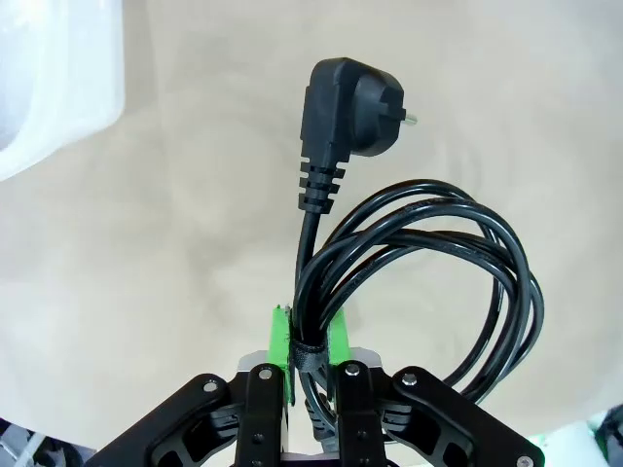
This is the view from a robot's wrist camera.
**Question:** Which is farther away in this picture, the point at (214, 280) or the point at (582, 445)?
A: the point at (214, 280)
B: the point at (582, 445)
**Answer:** B

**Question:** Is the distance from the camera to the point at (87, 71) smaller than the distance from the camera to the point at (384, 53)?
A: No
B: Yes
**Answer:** B

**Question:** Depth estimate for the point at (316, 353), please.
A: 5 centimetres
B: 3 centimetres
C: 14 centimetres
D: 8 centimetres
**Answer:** C

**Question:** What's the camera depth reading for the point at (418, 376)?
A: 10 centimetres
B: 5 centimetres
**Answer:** A

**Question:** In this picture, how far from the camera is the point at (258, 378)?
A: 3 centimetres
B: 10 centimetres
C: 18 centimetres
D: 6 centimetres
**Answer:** B

